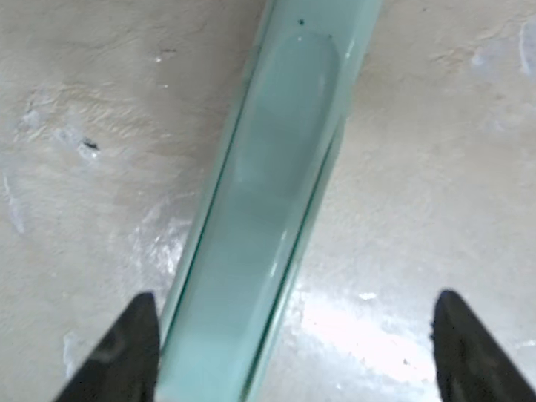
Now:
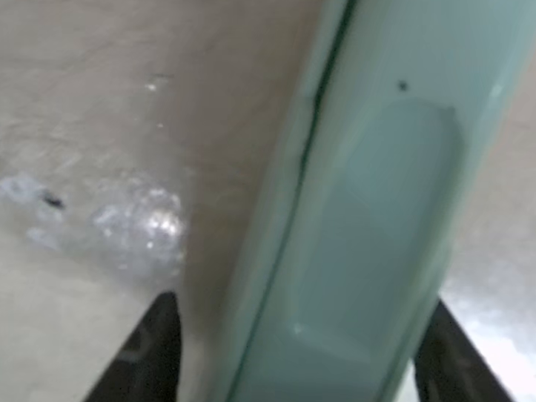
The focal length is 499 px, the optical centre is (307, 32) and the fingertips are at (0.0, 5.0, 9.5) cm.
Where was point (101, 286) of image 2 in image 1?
[125, 208]
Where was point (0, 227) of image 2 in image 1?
[52, 166]
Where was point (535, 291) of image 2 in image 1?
[439, 201]
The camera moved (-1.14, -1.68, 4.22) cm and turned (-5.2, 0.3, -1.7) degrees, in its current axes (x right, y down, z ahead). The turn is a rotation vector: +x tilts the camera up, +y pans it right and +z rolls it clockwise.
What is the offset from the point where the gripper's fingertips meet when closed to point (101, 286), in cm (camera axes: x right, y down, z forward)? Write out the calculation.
Same point in image 1: (125, 208)
Lens distortion: small
Corrected for the turn = (125, 208) rotated by (5.2, -0.3, 1.7) degrees = (123, 154)
Parallax in y = 154 - 286 = -132 px
Pixels from centre = 154 - 32 = 122 px
Depth = (focal length * move down - pixels from centre * move ahead) / parallax = (499 * (-1.68) - 122 * 4.22) / (-132) = (-838.32 - 514.84) / (-132) = -1353.16 / (-132) = 10.3 cm
Right of the camera ≈ -4.2 cm
Down from the camera ≈ 4.9 cm
From the fingertips = (right, down, depth) - fingertips = (-4.2, 4.9, 10.3) - (0.0, 5.0, 9.5) = (-4.2, -0.1, 0.8) cm
Between the fingers? maybe
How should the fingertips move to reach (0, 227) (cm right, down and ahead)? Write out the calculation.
Same point in image 1: (52, 166)
Lens distortion: small
Corrected for the turn = (52, 166) rotated by (5.2, -0.3, 1.7) degrees = (50, 111)
Parallax in y = 111 - 227 = -116 px
Pixels from centre = 111 - 32 = 79 px
Depth = (focal length * move down - pixels from centre * move ahead) / parallax = (499 * (-1.68) - 79 * 4.22) / (-116) = (-838.32 - 333.38) / (-116) = -1171.7 / (-116) = 10.1 cm
Right of the camera ≈ -6.2 cm
Down from the camera ≈ 3.7 cm
From the fingertips = (right, down, depth) - fingertips = (-6.2, 3.7, 10.1) - (0.0, 5.0, 9.5) = (-6.2, -1.3, 0.6) cm
Between the fingers? no
